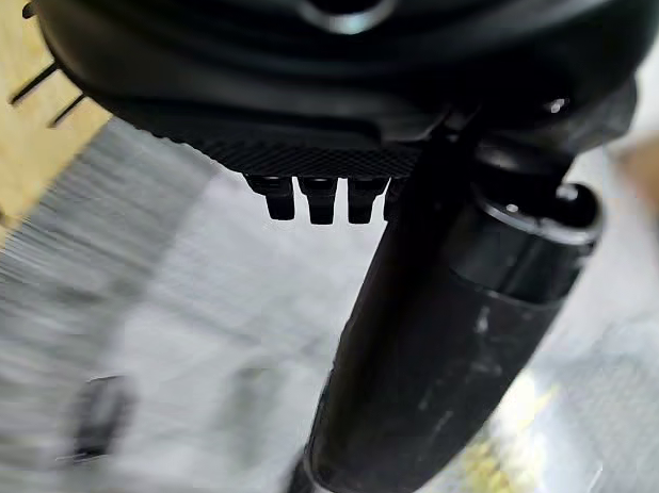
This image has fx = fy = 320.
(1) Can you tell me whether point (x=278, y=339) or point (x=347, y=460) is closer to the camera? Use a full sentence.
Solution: Of point (x=278, y=339) and point (x=347, y=460), the shallower in depth is point (x=347, y=460).
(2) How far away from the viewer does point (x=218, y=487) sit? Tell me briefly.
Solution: The camera's distance to point (x=218, y=487) comes out to 55.8 centimeters.
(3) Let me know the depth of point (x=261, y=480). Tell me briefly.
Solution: Point (x=261, y=480) is at a depth of 58.9 centimeters.
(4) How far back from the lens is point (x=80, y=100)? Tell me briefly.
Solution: The distance from the camera to point (x=80, y=100) is 48.6 centimeters.
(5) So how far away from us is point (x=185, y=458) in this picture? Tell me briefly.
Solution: Judging by eye, point (x=185, y=458) is 55.3 centimeters from the camera.
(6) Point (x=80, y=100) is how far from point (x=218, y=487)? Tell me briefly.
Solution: The distance separating point (x=218, y=487) and point (x=80, y=100) is roughly 65.3 centimeters.
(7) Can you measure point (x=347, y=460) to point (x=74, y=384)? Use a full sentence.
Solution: A string stretched from point (x=347, y=460) to point (x=74, y=384) would measure 63.1 centimeters.
